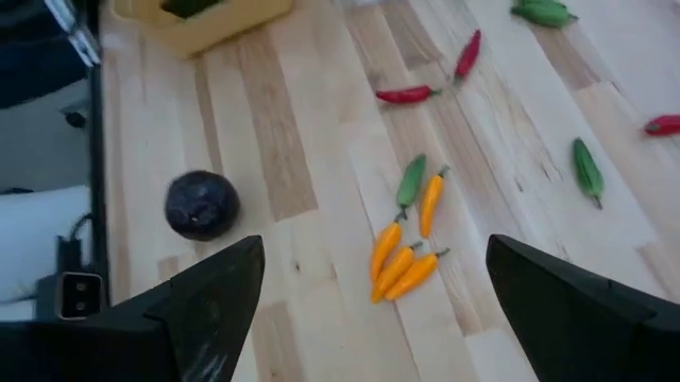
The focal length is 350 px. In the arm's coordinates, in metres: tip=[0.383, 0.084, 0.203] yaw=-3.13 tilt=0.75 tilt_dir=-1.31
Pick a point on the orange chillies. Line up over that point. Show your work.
Orange chillies: at (404, 255)
Where the gripper would land: (408, 298)
Offset right in the picture ≈ -0.002 m
Offset up in the picture ≈ 0.036 m
Picture right, in the arm's axes = (cos(yaw), sin(yaw)) = (cos(-3.13), sin(-3.13)) = (-1.000, -0.012)
Picture up, in the arm's axes = (-sin(yaw), cos(yaw)) = (0.012, -1.000)
Move = offset right × picture right + offset up × picture up = -0.002 × (-1.000, -0.012) + 0.036 × (0.012, -1.000) = (0.002, -0.036) m
New position = tip + move = (0.383, 0.084) + (0.002, -0.036) = (0.385, 0.048) m
Distance to move = √(0.002² + (-0.036)²) = 0.036 m
Lined up to begin with (within 0.02 m)? 0.036 ≥ 0.02, so no
